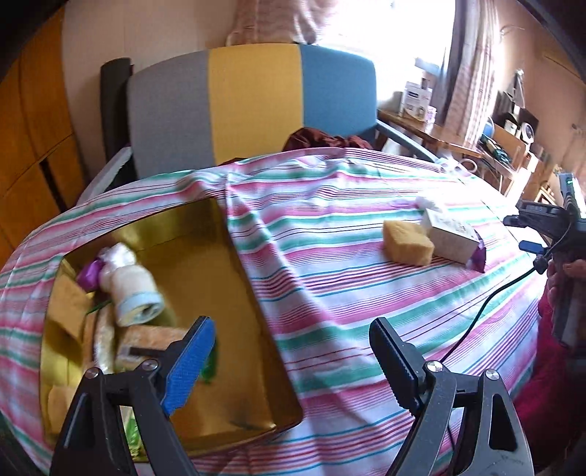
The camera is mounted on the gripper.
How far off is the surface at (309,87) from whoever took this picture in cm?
About 73.8 cm.

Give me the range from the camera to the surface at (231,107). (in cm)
About 72.5 cm.

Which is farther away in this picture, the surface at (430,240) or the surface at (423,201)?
The surface at (423,201).

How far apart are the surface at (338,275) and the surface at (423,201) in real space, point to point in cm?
About 25.8 cm.

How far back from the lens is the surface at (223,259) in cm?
About 27.6 cm.

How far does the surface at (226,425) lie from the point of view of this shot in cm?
About 15.0 cm.

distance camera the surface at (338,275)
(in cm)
About 26.5 cm.

